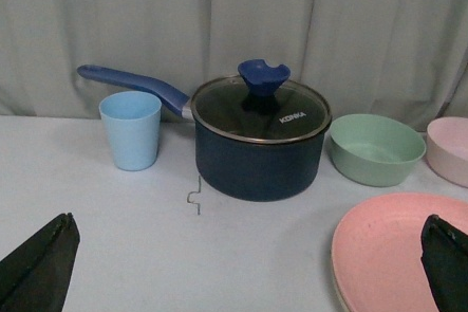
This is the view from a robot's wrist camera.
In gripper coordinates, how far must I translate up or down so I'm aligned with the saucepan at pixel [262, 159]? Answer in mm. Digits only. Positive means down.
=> 193
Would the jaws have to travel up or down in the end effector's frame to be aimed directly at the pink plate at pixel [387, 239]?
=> down
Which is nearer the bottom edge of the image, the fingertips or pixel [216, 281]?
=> pixel [216, 281]
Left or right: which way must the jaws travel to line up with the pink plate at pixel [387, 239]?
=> right
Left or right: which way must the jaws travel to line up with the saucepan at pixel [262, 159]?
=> right
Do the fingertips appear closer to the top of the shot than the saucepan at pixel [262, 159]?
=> no
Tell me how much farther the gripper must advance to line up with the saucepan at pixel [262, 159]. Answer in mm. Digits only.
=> 310
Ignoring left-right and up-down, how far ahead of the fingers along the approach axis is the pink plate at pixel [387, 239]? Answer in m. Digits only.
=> 0.25
